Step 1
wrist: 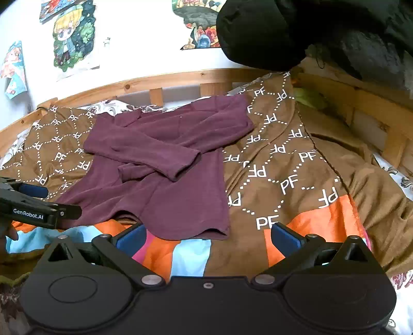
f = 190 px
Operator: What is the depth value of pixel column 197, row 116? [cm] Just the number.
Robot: 48.8
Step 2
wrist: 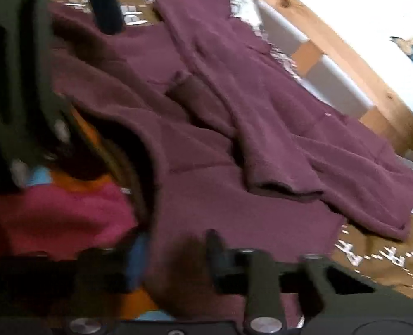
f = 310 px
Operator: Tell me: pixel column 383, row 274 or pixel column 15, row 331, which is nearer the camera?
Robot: pixel column 15, row 331
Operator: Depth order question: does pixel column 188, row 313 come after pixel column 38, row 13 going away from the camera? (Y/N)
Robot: Y
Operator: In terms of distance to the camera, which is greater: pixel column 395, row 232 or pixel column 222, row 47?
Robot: pixel column 222, row 47
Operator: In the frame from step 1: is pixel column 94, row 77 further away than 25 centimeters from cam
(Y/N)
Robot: Y
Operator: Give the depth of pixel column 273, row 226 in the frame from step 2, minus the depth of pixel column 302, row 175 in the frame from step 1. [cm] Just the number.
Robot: -4.6
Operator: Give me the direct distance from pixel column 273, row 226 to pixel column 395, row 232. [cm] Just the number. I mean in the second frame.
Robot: 17.9
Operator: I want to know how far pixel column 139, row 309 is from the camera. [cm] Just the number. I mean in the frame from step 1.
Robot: 4.1
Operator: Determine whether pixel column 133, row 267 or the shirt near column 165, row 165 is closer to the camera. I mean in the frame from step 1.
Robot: pixel column 133, row 267
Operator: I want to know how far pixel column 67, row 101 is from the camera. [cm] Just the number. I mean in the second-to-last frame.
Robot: 60.8
